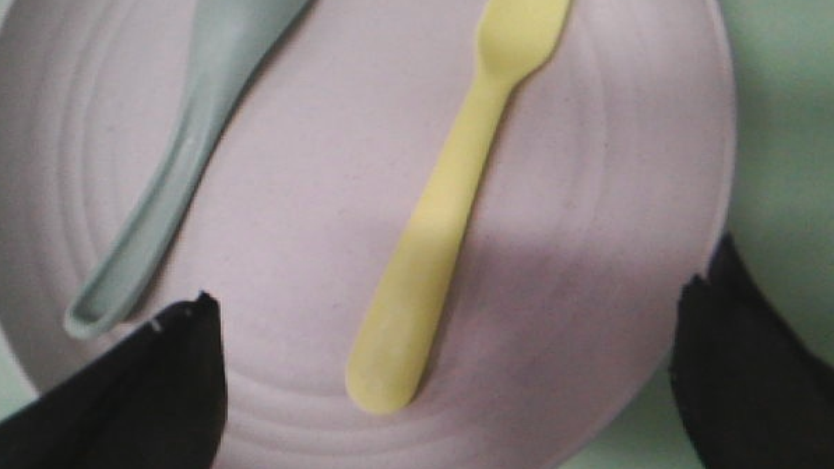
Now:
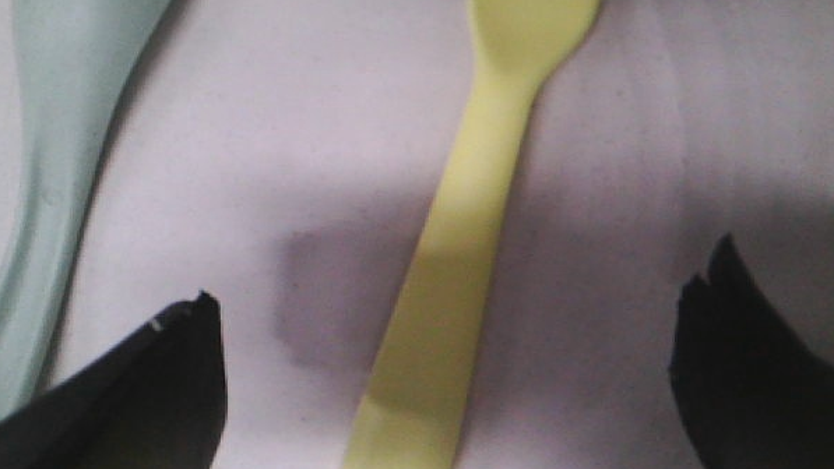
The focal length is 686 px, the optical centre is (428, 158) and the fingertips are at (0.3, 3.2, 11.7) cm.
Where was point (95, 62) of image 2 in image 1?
[240, 51]
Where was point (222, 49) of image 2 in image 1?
[317, 55]
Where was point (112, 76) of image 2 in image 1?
[247, 62]
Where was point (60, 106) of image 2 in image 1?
[212, 78]
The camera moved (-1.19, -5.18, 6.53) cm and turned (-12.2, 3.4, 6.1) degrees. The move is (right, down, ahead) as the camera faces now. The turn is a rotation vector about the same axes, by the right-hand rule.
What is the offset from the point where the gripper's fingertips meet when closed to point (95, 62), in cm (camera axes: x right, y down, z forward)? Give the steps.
In image 1: (240, 51)
Lens distortion: small
Corrected for the turn = (240, 51) rotated by (12.2, -3.4, -6.1) degrees = (164, -85)
Disparity in y = -85 - 62 = -147 px
Pixels from centre = -85 - 158 = -243 px
Depth = (focal length * move down - pixels from centre * move ahead) / disparity = (686 * (-5.18) - (-243) * 6.53) / (-147) = (-3553.48 - (-1586.79)) / (-147) = -1966.69 / (-147) = 13.4 cm
Right of the camera = (x - centre x) * depth / focal length = (95 - 428) * 13.4 / 686 = -6.5 cm
Down from the camera = (y - centre y) * depth / focal length = (62 - 158) * 13.4 / 686 = -1.9 cm
Offset = (right, down, depth) - fingertips = (-6.5, -1.9, 13.4) - (0.3, 3.2, 11.7) = (-6.8, -5.1, 1.7) cm
Would the fingertips close on that exact spot? no
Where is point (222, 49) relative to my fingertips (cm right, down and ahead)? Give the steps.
In image 1: (317, 55)
Lens distortion: small
Corrected for the turn = (317, 55) rotated by (12.2, -3.4, -6.1) degrees = (248, -88)
Disparity in y = -88 - 49 = -137 px
Pixels from centre = -88 - 158 = -246 px
Depth = (focal length * move down - pixels from centre * move ahead) / disparity = (686 * (-5.18) - (-246) * 6.53) / (-137) = (-3553.48 - (-1606.38)) / (-137) = -1947.1 / (-137) = 14.2 cm
Right of the camera = (x - centre x) * depth / focal length = (222 - 428) * 14.2 / 686 = -4.3 cm
Down from the camera = (y - centre y) * depth / focal length = (49 - 158) * 14.2 / 686 = -2.3 cm
Offset = (right, down, depth) - fingertips = (-4.3, -2.3, 14.2) - (0.3, 3.2, 11.7) = (-4.6, -5.5, 2.5) cm
Would the fingertips close on that exact spot? no
